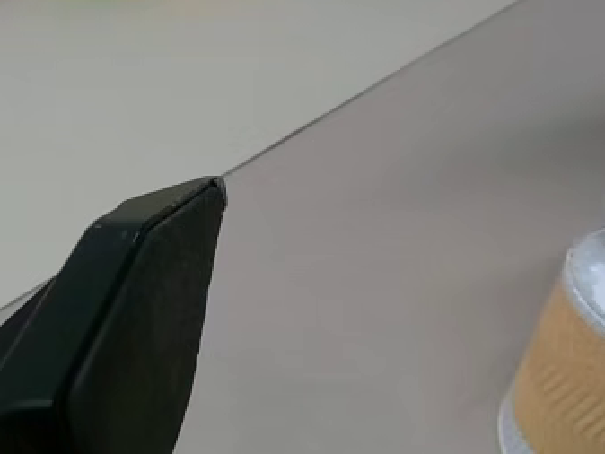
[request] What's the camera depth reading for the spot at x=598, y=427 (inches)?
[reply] Approximately 8.1 inches.
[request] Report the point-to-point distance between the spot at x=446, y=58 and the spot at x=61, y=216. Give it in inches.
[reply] About 10.0 inches, straight-line.
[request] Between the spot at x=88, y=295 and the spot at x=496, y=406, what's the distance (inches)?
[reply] Estimated: 8.8 inches.
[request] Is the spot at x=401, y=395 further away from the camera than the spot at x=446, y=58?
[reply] No.
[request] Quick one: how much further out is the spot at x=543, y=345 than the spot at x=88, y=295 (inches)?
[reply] My estimate is 5.7 inches.
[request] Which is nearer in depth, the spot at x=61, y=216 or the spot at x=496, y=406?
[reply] The spot at x=496, y=406, I think.
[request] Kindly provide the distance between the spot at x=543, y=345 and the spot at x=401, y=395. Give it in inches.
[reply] Around 2.8 inches.
